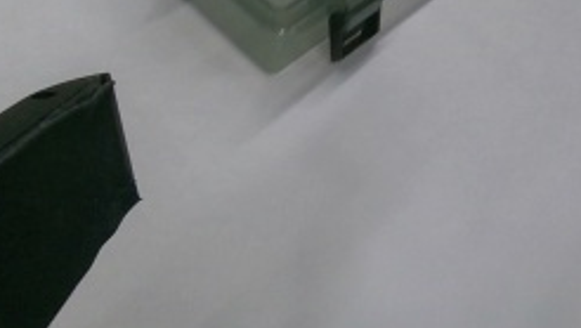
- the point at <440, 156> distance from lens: 19.9 centimeters
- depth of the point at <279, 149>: 19.4 centimeters
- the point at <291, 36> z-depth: 18.6 centimeters
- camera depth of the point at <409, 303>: 17.3 centimeters
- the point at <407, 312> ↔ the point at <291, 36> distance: 10.5 centimeters
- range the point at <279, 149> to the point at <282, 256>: 4.0 centimeters
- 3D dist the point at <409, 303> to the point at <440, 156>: 6.0 centimeters
